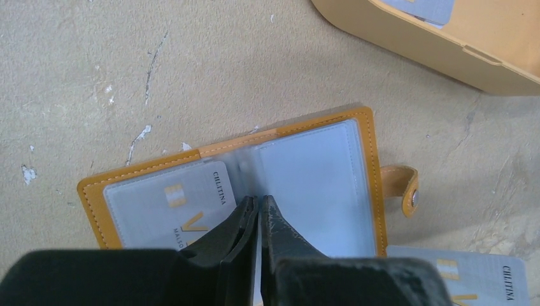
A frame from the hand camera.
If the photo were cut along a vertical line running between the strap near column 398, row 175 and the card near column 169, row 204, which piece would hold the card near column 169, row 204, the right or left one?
left
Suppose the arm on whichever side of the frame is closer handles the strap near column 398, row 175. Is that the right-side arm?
yes
